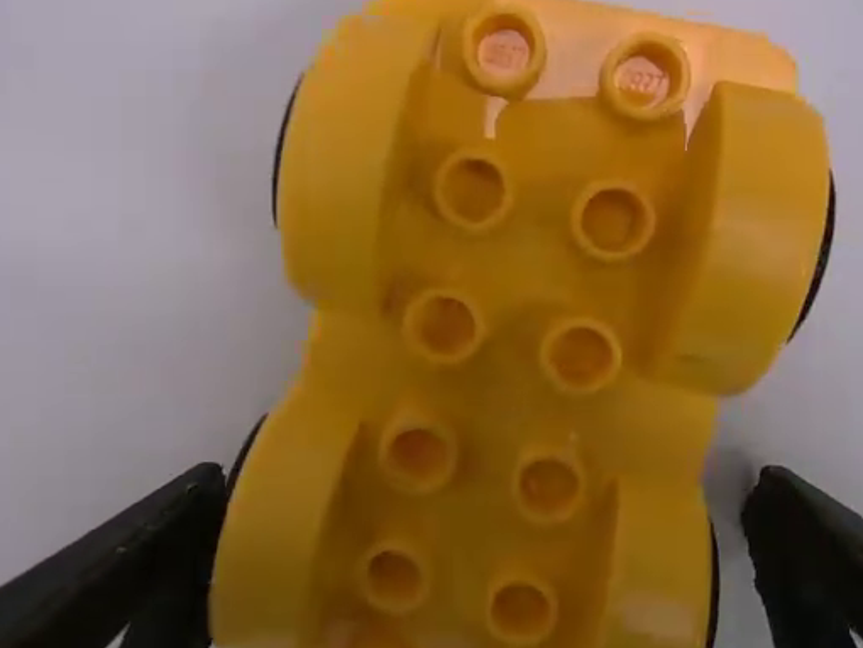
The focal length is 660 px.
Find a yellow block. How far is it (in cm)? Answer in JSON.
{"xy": [555, 200], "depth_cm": 7.4}
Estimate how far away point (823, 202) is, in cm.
6.4
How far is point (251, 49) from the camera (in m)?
0.099
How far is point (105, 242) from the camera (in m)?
0.104
